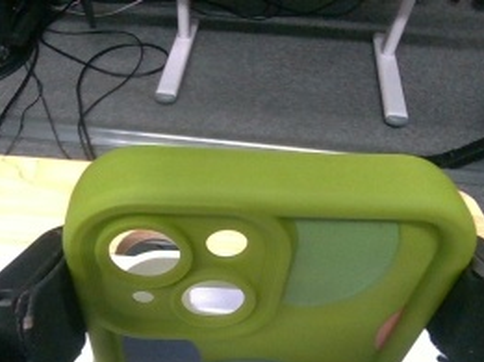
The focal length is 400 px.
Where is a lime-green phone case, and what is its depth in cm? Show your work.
Pixel: (258, 320)
Edge pixels: (80, 296), (444, 296)
Size in the image = 444 - 80 = 364 px
Actual size: about 7.1 cm
Depth = focal length * actual size / size in the image = 400 * 7.1 / 364 = 7.8 cm
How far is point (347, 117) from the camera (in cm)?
132.1
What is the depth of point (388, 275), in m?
0.077
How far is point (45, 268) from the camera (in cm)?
7.2
